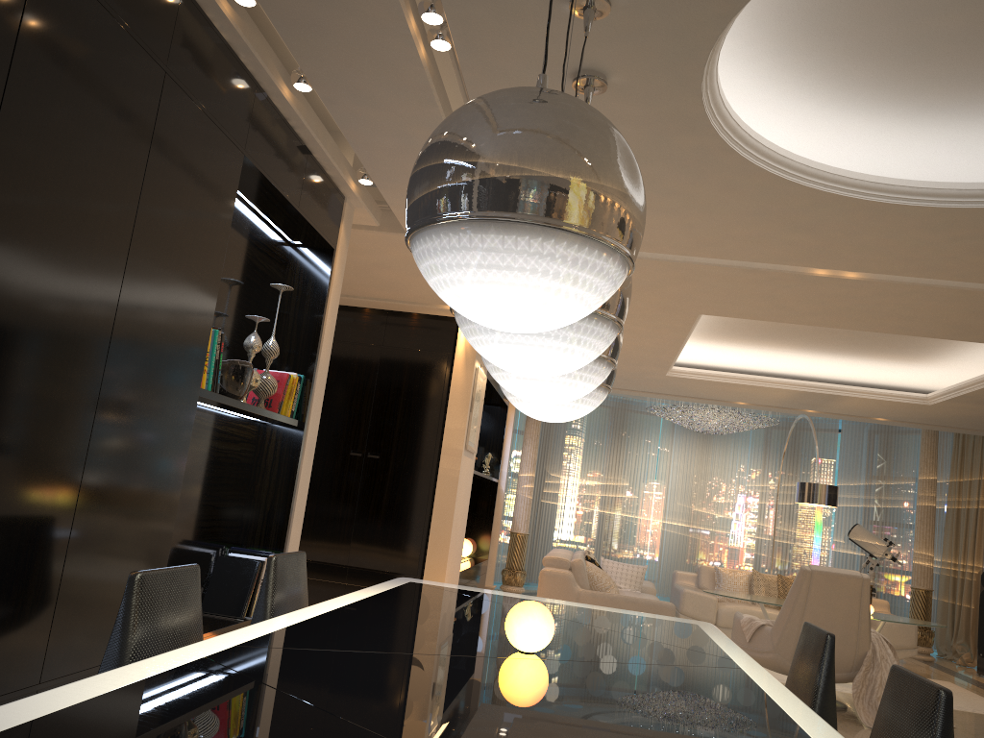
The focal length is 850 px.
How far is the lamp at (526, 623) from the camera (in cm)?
214.1
